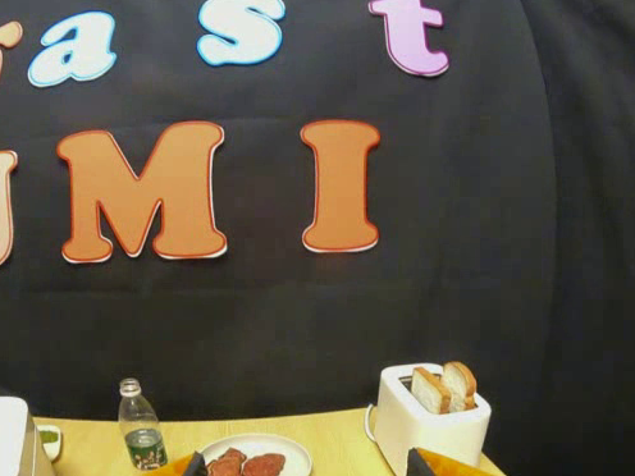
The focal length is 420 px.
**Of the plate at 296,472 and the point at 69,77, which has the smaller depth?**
The plate at 296,472

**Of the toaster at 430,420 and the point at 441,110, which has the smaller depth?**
The toaster at 430,420

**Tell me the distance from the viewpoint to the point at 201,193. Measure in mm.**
~779 millimetres

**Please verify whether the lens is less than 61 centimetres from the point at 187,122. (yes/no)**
No

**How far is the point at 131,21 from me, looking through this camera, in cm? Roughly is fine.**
~73 centimetres

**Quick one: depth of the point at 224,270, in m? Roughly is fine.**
~0.80 metres

